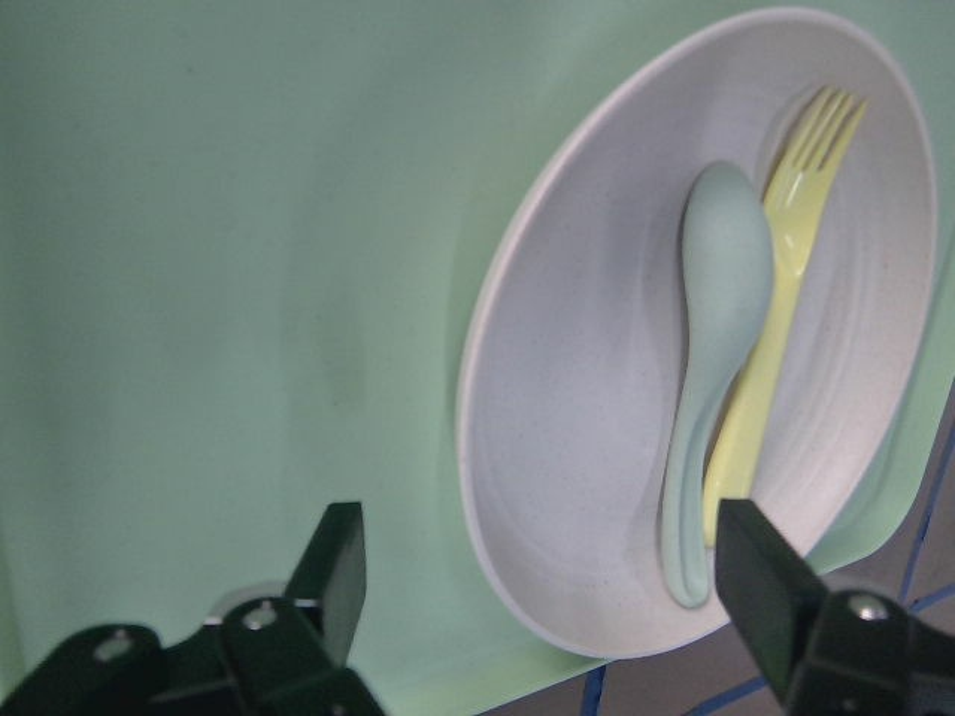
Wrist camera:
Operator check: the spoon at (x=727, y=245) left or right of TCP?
right

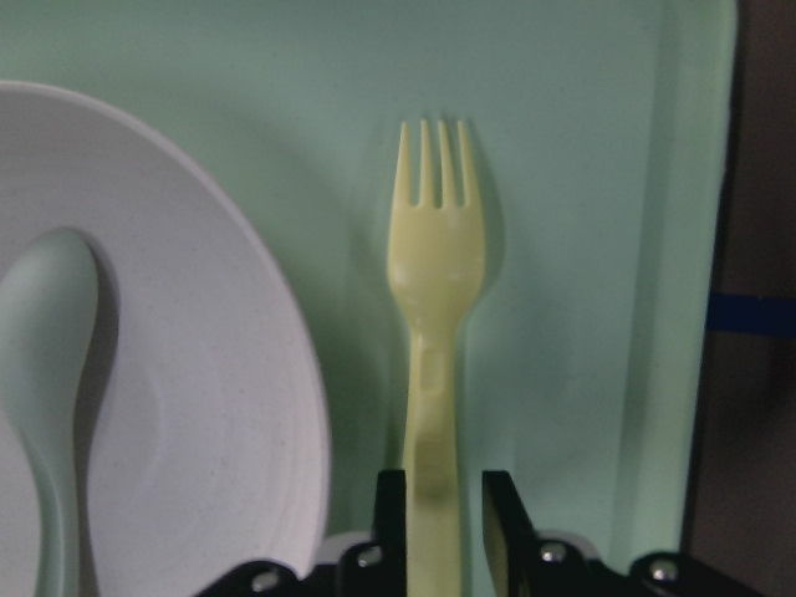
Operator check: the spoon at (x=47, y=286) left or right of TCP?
left

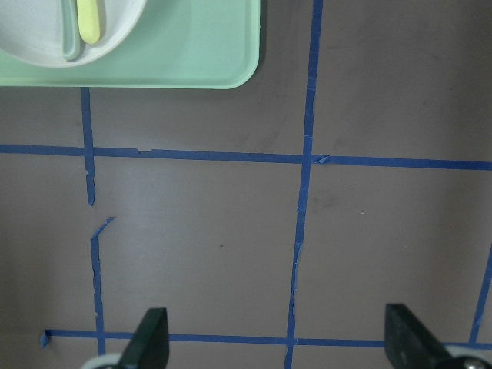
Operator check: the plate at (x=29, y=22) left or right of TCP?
left

